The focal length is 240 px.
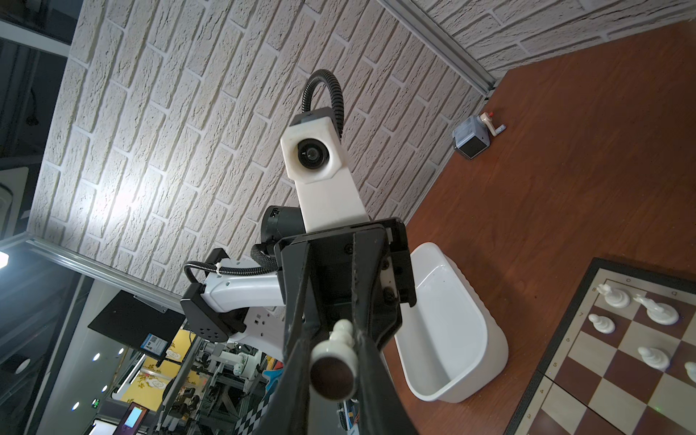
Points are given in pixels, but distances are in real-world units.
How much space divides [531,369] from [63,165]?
3.526ft

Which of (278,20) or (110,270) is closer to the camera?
(278,20)

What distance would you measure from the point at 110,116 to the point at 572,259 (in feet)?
3.24

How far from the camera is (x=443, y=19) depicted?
62.3 cm

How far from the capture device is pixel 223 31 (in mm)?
608

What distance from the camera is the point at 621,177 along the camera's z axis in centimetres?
32.3

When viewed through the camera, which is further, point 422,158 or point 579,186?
point 422,158

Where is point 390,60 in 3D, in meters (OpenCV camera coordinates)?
(0.159, -0.393, 0.678)

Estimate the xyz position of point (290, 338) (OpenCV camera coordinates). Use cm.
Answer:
(-1.9, 5.3, 11.0)

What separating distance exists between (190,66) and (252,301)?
1.944 ft

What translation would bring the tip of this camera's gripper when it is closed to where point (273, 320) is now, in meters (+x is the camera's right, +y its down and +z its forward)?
(-0.108, 0.135, 0.350)

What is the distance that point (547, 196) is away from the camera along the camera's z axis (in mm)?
398

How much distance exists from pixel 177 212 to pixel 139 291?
27.6 cm

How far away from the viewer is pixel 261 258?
27.4cm

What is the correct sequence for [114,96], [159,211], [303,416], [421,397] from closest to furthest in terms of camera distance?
[303,416] < [421,397] < [114,96] < [159,211]

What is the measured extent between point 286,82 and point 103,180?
1.845 ft

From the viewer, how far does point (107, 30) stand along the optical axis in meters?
0.58

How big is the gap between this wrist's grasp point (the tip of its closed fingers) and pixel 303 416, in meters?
0.03

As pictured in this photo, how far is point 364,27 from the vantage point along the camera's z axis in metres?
0.65

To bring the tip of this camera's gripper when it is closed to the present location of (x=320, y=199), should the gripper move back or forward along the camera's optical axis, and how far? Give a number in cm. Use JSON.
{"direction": "forward", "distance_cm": 7.2}

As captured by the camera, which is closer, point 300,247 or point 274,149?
point 300,247

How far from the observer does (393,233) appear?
17.9cm

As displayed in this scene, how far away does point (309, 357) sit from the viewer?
0.09 meters

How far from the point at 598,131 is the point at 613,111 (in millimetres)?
32

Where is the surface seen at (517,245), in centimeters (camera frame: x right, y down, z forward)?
(30.6, 5.2, 40.5)

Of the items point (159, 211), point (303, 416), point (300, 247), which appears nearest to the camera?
point (303, 416)

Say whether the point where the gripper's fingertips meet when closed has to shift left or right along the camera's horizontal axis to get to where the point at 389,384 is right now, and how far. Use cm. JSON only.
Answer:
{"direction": "right", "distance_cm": 1.7}
